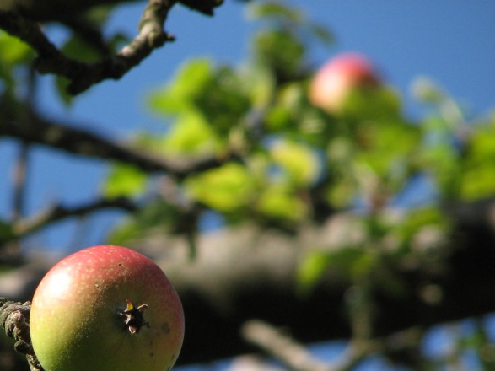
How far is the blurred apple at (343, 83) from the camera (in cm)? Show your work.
Edges: (311, 101), (371, 62)
Actual size ~ 5.5 cm
Size in pixels = sqrt((371 - 311)**2 + (101 - 62)**2) = 72 px
Focal length ~ 8220 px
Distance from the camera = focal length * actual size / size in pixels = 8220 * 5.5 / 72 = 627.9 cm
